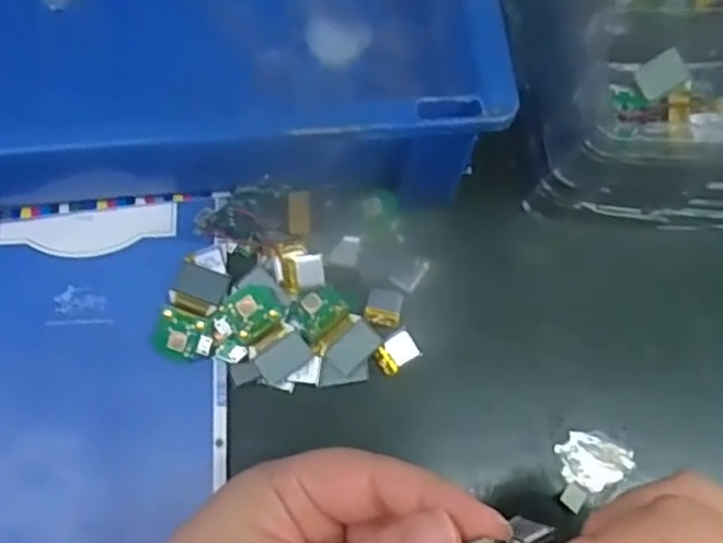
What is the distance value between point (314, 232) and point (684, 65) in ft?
0.529

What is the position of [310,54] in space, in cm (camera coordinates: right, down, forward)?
(-2.3, -9.6, 33.3)

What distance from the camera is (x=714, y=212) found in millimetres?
310

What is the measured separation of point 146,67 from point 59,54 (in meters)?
0.037

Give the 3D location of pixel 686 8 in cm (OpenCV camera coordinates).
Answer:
(13.0, -10.5, 31.1)

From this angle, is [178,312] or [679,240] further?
[679,240]

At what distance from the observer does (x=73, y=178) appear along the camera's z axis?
327mm

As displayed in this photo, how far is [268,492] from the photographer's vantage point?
23.0cm

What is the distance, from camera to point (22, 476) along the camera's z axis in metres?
0.286

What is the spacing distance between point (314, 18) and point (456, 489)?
0.223 m

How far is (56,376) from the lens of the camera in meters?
0.296

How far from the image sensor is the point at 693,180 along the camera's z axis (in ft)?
0.957

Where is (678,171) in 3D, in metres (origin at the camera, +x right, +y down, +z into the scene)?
(0.119, -0.037, 0.289)

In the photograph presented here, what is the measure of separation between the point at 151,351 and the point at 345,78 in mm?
143

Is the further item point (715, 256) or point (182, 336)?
point (715, 256)

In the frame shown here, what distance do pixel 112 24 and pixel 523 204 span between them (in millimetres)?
199

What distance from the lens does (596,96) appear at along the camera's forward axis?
29.2 cm

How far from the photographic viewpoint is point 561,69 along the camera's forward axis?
303mm

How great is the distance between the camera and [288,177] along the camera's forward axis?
0.317 meters

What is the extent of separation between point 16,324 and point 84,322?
0.027 m

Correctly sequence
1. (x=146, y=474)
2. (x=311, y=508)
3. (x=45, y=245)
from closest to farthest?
(x=311, y=508)
(x=146, y=474)
(x=45, y=245)

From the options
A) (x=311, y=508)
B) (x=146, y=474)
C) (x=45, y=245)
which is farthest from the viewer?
(x=45, y=245)
